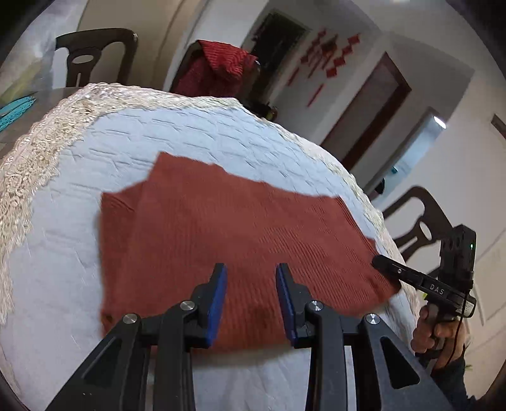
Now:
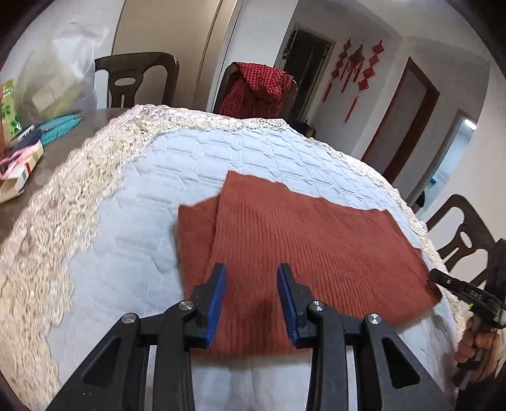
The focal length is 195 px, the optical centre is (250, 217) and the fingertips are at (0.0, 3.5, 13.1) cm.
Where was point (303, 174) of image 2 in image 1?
[247, 156]
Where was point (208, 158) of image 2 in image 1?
[145, 139]
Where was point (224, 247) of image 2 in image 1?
[144, 239]
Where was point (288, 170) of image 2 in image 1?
[231, 151]
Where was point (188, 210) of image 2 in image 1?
[110, 197]
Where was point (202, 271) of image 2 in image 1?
[120, 265]
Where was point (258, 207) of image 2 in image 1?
[187, 193]
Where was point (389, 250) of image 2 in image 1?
[338, 240]
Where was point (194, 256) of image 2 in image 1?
[113, 248]
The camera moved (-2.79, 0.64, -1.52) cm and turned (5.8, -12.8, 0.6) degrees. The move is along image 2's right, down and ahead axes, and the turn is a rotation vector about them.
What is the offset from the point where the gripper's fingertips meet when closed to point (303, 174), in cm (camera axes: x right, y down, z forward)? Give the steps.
Same point in image 1: (247, 156)
Lens distortion: too large to triangulate
Estimated depth ≈ 32.1 cm
Right of the camera ≈ 9.1 cm
Down from the camera ≈ -7.3 cm
Offset = (right, down, depth) − fingertips = (9.1, -7.3, 32.1) − (0.0, 3.5, 13.1) = (9.1, -10.8, 19.0) cm
Would closing now pinch that exact spot? no
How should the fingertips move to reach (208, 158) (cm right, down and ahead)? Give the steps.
Same point in image 1: (145, 139)
Lens distortion: too large to triangulate
Estimated depth ≈ 27.6 cm
Right of the camera ≈ -6.2 cm
Down from the camera ≈ -8.7 cm
Offset = (right, down, depth) − fingertips = (-6.2, -8.7, 27.6) − (0.0, 3.5, 13.1) = (-6.2, -12.2, 14.5) cm
Would closing now pinch that exact spot? no
